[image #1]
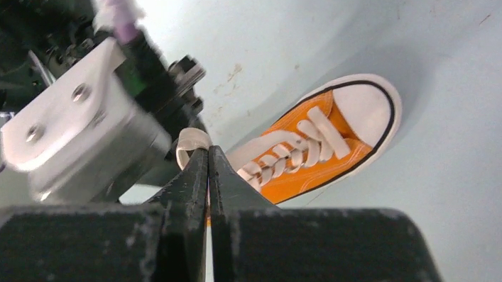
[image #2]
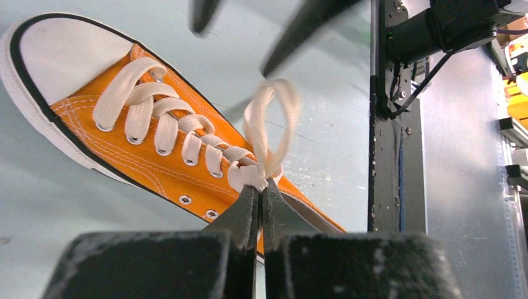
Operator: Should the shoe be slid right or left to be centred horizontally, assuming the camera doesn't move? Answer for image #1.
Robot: Left.
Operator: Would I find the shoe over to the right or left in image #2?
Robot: Left.
